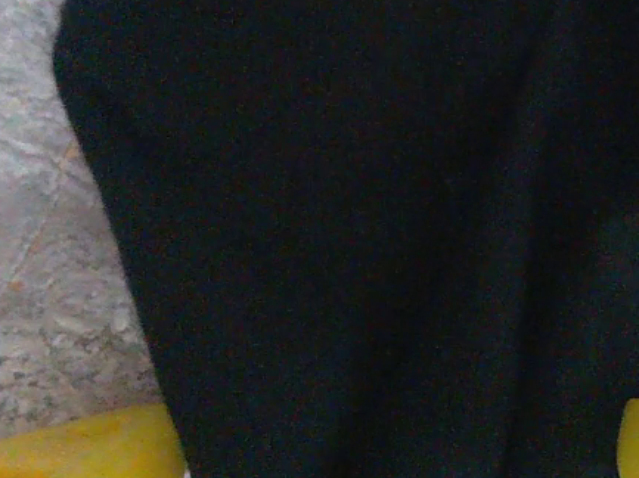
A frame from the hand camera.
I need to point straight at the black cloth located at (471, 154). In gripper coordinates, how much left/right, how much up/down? Right by 0.4 inches, then up by 1.6 inches
